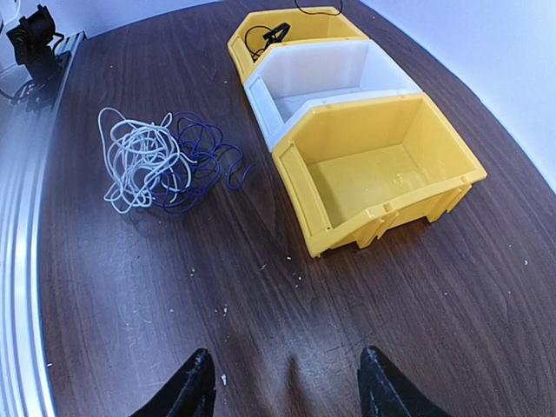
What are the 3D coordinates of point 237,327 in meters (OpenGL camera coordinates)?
(-0.038, -0.104, -0.238)

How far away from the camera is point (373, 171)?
1.061 ft

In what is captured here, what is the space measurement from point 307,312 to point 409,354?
104mm

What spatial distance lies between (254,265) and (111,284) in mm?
145

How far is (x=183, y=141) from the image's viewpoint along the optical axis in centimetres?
34.3

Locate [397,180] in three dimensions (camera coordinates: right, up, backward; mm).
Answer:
(131, 30, -319)

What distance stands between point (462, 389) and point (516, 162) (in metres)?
0.342

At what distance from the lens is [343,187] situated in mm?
311

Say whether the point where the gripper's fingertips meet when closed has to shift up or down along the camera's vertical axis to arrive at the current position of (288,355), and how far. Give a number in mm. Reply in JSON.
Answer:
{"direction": "down", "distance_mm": 71}

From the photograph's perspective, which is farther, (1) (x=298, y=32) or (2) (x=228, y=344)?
(1) (x=298, y=32)

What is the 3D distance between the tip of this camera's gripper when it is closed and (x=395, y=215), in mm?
159

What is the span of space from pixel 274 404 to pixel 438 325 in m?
0.166

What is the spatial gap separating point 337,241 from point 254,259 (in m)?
0.083

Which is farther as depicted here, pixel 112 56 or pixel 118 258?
pixel 112 56

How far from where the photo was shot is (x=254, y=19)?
38.2 cm

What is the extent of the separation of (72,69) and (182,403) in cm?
64.8

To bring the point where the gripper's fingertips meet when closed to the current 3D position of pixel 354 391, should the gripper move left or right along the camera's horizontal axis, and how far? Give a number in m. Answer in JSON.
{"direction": "right", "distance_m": 0.060}

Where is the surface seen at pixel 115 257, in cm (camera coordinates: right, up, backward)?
(-16.9, -5.2, -26.5)

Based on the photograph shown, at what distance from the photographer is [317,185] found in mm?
311

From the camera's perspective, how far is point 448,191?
22.8cm

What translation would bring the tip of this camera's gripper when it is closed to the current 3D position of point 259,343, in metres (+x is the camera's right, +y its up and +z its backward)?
(-0.021, -0.062, -0.140)

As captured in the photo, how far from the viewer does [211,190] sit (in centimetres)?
30.8

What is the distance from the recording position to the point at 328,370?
0.221m

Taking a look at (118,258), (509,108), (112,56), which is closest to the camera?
(118,258)

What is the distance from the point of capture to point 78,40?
1.710ft

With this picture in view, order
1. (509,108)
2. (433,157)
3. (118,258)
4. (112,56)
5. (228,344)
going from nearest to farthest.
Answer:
(228,344) < (118,258) < (433,157) < (509,108) < (112,56)

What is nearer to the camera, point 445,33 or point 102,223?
point 102,223
